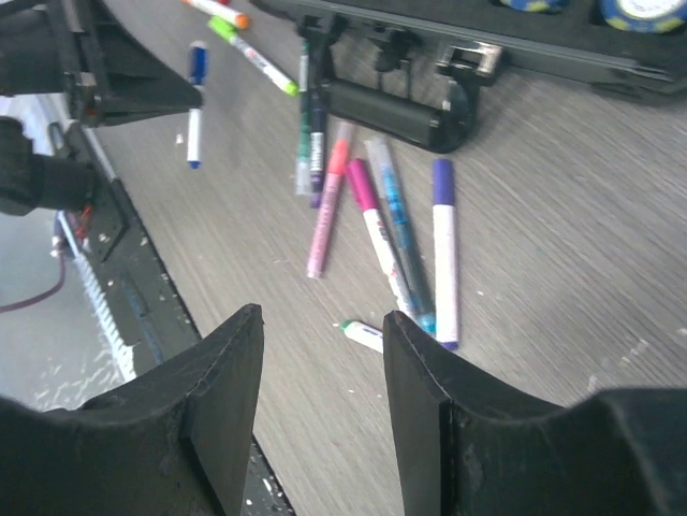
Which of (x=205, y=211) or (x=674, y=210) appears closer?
(x=674, y=210)

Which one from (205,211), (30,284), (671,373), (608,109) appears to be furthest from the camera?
(30,284)

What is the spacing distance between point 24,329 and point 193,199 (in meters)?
0.412

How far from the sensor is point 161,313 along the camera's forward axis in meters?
0.473

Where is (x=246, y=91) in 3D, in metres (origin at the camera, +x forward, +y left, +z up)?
(0.422, 0.089, 0.151)

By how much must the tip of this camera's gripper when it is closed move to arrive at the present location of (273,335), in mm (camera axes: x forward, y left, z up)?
(237, 52, -45)

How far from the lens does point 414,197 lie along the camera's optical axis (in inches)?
12.59

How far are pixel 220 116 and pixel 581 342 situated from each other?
358mm

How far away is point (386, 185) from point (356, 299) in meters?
0.085

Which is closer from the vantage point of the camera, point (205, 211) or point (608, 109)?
point (608, 109)

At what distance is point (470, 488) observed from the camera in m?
0.062

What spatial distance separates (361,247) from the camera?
342mm

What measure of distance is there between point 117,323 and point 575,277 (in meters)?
0.465

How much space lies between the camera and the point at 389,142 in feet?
1.093

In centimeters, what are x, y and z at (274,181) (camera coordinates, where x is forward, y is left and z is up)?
(39.5, 5.9, 6.5)

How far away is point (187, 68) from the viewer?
47.5cm

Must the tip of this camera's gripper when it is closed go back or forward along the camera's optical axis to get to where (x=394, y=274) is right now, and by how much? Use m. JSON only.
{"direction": "forward", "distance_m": 0.166}

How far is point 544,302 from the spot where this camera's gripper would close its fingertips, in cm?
17.2

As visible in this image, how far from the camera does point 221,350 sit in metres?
0.102

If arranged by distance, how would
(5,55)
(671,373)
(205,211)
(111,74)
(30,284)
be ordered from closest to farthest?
(671,373), (5,55), (111,74), (205,211), (30,284)

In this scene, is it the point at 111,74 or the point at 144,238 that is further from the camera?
the point at 144,238

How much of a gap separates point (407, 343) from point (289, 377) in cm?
28.1

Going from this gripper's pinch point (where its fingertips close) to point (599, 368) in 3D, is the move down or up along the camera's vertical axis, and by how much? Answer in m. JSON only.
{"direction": "down", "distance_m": 0.039}

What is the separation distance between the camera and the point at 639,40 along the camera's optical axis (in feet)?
0.679

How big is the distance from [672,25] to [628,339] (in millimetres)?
149

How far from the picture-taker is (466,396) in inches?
3.09

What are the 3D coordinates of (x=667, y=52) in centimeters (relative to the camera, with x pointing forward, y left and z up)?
(20.1, -13.8, 8.8)
